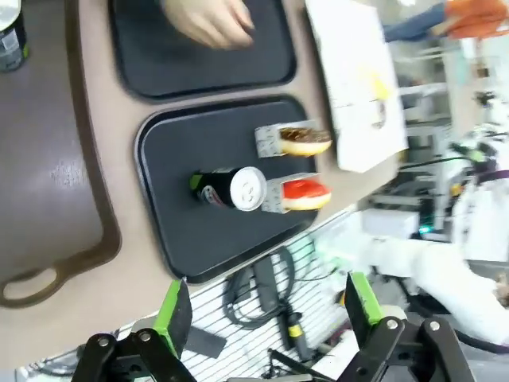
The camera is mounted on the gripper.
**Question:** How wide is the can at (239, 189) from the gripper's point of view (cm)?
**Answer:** 4.5 centimetres

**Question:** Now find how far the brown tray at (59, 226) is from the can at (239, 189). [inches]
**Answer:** 9.3 inches

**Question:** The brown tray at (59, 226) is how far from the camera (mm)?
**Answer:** 299 millimetres

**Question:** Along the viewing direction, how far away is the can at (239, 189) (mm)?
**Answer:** 333 millimetres

